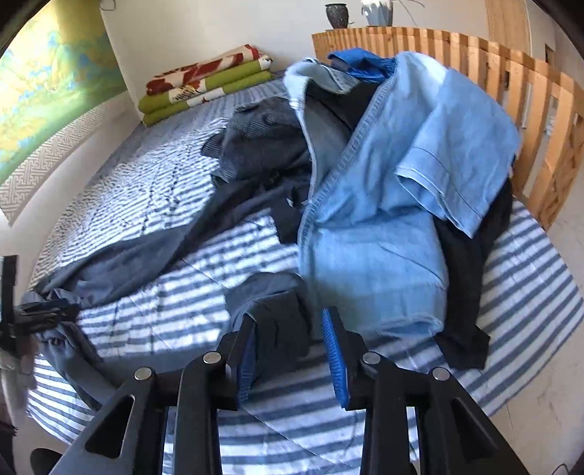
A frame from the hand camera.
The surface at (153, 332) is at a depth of 9.5 inches.
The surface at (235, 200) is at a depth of 13.1 inches.
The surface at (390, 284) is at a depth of 7.4 inches.
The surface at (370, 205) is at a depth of 9.3 inches.
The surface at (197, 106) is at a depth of 45.3 inches.
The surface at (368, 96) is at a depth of 8.5 inches.
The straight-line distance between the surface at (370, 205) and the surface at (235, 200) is 7.5 inches.
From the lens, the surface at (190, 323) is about 9.5 inches away.
